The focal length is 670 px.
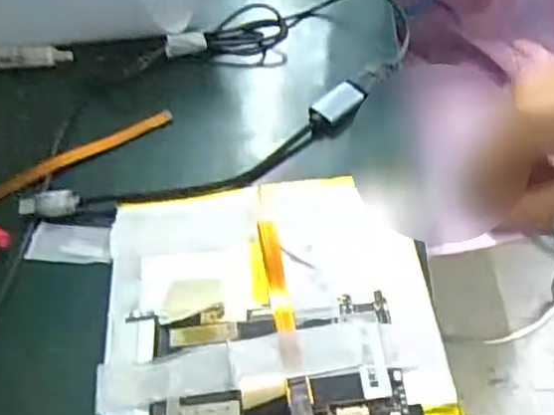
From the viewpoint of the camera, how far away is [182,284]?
282 mm

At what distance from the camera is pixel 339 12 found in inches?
16.15

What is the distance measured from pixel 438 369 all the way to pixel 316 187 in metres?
0.103

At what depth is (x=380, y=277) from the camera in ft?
0.906

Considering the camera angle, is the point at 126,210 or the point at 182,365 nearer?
the point at 182,365

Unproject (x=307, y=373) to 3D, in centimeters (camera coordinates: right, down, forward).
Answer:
(1.1, 6.1, 24.6)

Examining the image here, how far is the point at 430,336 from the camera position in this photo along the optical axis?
25.5cm

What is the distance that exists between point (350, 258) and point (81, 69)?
206mm

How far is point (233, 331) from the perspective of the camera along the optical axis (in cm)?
26.2

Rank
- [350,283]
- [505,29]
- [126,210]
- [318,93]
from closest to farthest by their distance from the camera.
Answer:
[350,283] < [126,210] < [318,93] < [505,29]

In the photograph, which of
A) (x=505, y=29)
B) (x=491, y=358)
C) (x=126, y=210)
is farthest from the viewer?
(x=491, y=358)

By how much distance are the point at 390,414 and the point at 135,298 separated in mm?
113

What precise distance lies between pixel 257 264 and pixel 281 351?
0.146 feet

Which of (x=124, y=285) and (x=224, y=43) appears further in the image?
(x=224, y=43)

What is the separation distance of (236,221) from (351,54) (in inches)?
6.78

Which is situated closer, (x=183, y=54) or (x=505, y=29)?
(x=183, y=54)

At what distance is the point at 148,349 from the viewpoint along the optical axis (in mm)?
261

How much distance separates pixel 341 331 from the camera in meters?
0.257

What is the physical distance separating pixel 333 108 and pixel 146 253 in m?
0.120

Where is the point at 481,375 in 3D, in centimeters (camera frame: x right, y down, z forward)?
(32.8, 27.0, 104.3)

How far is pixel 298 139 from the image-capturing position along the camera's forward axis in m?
0.338

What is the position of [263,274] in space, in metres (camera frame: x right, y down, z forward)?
(-0.006, 0.028, 0.280)

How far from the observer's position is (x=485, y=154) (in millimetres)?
265
